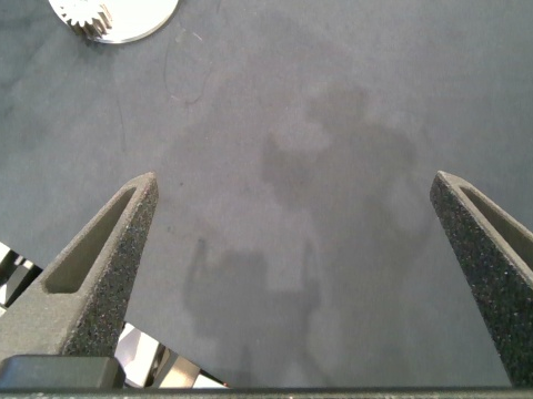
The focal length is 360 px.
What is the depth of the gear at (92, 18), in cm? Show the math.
Physical size: about 4.8 cm
Edges: (62, 18), (111, 18)
Size in pixels = 111 - 62 = 49 px
Depth = focal length * physical size / size in pixels = 360 * 4.8 / 49 = 35.3 cm
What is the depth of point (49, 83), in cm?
36.3
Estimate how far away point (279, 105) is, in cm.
37.2
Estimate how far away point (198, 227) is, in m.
0.355
